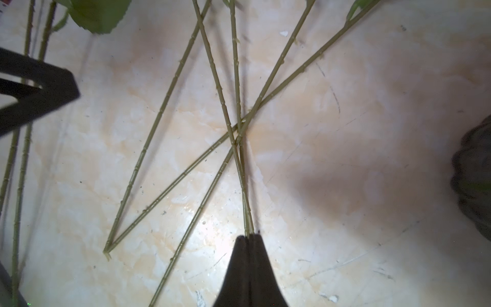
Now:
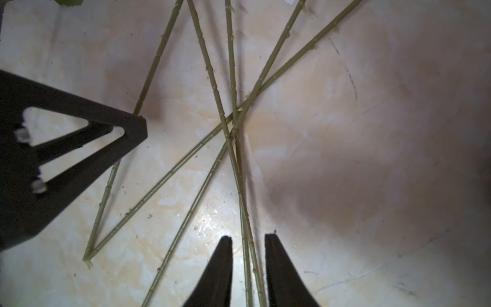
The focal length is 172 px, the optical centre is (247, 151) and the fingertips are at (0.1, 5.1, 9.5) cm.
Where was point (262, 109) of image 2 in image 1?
[262, 120]
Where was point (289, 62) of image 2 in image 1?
[284, 82]
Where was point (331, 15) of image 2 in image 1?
[318, 45]
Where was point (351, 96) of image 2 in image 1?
[335, 110]
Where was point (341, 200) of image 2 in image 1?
[329, 197]
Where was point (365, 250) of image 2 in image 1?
[349, 240]
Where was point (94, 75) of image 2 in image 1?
[119, 91]
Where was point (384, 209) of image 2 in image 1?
[365, 204]
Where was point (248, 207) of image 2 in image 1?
[250, 204]
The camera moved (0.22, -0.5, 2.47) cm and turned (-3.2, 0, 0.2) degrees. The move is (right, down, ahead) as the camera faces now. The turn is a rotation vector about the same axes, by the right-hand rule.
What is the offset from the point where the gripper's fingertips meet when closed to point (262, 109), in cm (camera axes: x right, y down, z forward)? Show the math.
In image 1: (262, 120)
Lens distortion: small
Corrected for the turn = (262, 120) rotated by (3.2, 0, -0.2) degrees = (262, 110)
Shift in y = 110 - 109 = 1 px, too small to triangulate
Depth by eye ≈ 13.5 cm
Right of the camera ≈ 1.2 cm
Down from the camera ≈ -3.1 cm
From the fingertips = (right, down, depth) - fingertips = (1.2, -3.1, 13.5) - (0.1, 5.1, 9.5) = (1.1, -8.2, 4.0) cm
Between the fingers? no
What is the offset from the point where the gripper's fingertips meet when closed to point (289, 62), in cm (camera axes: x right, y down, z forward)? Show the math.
In image 1: (284, 82)
Lens distortion: small
Corrected for the turn = (284, 82) rotated by (3.2, 0, -0.2) degrees = (285, 70)
Shift in y = 70 - 62 = 8 px, too small to triangulate
Depth by eye ≈ 13.2 cm
Right of the camera ≈ 3.2 cm
Down from the camera ≈ -6.4 cm
From the fingertips = (right, down, depth) - fingertips = (3.2, -6.4, 13.2) - (0.1, 5.1, 9.5) = (3.1, -11.5, 3.7) cm
Between the fingers? no
